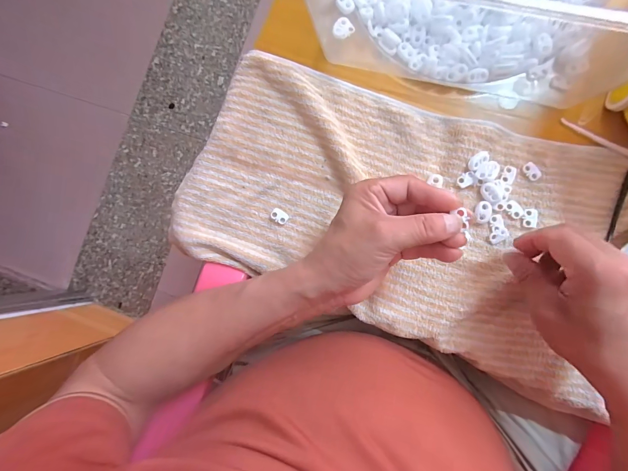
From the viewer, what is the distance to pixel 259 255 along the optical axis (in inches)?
13.29

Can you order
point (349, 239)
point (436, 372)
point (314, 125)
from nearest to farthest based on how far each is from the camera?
point (349, 239) → point (436, 372) → point (314, 125)

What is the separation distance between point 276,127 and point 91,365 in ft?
0.947

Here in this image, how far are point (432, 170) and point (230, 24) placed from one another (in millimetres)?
879

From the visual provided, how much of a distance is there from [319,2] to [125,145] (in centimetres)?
80.1

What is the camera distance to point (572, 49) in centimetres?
30.7

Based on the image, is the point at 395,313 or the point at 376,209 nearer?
the point at 376,209

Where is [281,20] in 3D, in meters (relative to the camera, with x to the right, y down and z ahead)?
(-0.037, -0.241, 0.363)

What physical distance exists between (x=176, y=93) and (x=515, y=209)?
92.4cm

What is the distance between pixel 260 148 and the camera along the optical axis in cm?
35.4

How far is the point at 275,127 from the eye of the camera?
35.5 centimetres

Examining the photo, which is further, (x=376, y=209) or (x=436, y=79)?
(x=436, y=79)

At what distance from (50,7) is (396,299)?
62.79 inches

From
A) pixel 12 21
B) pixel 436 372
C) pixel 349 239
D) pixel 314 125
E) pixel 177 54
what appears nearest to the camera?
pixel 349 239

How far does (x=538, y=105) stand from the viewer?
0.327 meters

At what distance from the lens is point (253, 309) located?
268 millimetres

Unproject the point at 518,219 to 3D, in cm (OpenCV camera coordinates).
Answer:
(20.2, -1.6, 32.0)

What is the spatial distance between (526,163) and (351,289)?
0.225 metres

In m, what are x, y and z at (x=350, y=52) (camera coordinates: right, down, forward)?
(0.039, -0.194, 0.344)

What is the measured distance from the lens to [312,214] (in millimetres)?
343

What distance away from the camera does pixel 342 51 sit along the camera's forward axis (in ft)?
1.125

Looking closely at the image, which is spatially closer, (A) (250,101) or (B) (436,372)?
(B) (436,372)

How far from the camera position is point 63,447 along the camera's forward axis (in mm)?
224
